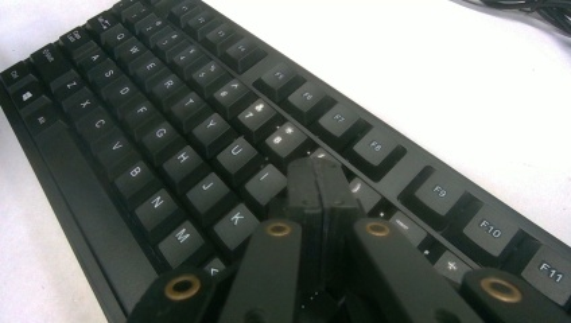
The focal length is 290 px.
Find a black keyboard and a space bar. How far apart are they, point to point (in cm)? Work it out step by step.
Black keyboard: at (164, 115), depth: about 14.2 cm
Space bar: at (129, 272), depth: about 10.5 cm
Difference in the image plane: about 6.3 cm
Depth difference = 14.2 - 10.5 = 3.7 cm
Distance = sqrt(difference in the image plane^2 + depth difference^2) = sqrt(6.3^2 + 3.7^2) = 7.3 cm
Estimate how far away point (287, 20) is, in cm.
19.5
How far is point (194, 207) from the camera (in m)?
0.113
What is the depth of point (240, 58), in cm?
14.6
